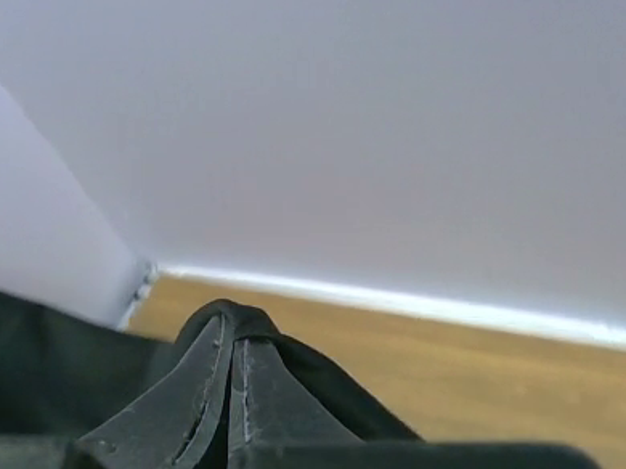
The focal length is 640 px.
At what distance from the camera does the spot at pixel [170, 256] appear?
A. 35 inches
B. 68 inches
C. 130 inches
A
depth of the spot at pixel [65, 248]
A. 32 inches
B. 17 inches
A
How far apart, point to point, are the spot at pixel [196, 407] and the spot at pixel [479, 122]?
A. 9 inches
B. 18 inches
B
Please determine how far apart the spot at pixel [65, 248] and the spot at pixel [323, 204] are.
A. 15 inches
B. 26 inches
A
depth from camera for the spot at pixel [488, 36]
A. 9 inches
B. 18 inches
B
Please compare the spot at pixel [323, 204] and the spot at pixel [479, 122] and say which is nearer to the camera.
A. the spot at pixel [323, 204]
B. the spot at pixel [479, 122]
B
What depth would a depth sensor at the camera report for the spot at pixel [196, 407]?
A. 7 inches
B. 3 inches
B
